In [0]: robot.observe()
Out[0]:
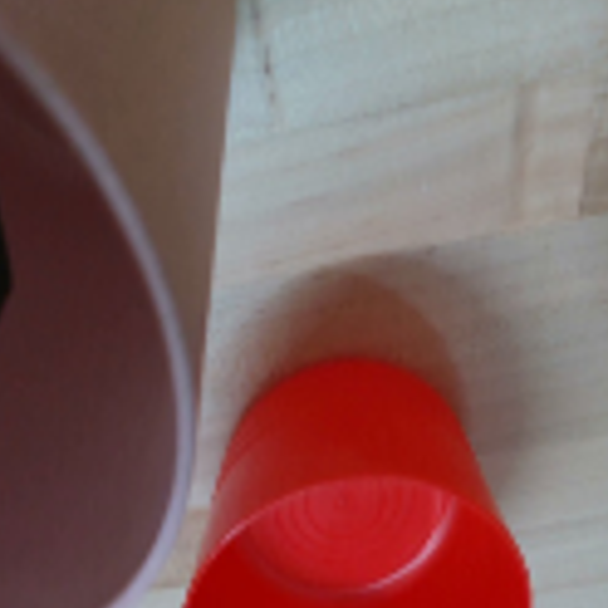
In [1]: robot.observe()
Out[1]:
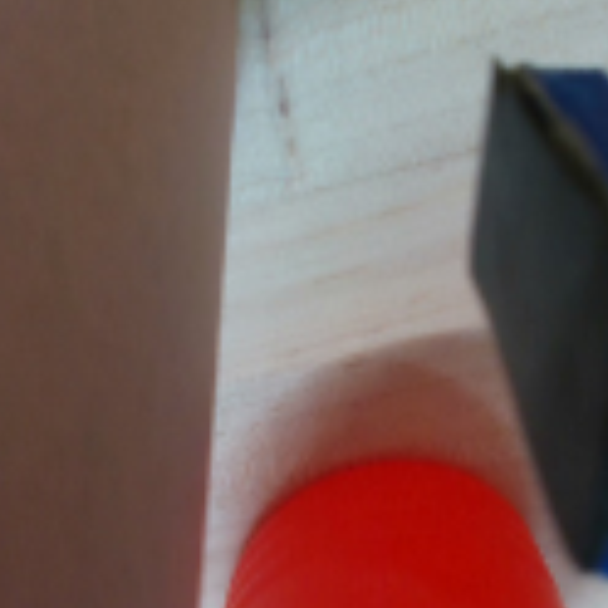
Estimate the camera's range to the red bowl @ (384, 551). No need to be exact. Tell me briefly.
Approximately 5 inches.
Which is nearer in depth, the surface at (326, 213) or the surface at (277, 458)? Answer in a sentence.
The surface at (326, 213) is closer.
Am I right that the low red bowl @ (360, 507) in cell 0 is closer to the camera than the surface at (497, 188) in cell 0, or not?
no
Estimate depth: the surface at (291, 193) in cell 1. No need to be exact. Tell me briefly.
Looks like 5 inches.
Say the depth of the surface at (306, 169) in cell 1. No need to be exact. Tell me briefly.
Roughly 5 inches.
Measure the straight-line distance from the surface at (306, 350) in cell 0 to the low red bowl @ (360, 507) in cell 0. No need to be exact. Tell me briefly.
Around 2 inches, point to point.
